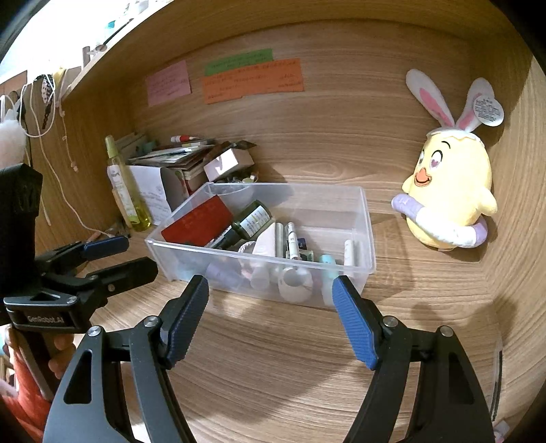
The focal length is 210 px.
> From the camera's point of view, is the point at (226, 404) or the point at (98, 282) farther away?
The point at (226, 404)
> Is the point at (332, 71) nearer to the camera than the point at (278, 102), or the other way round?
The point at (332, 71)
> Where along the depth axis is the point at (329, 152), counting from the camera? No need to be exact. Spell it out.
Thirty-six centimetres
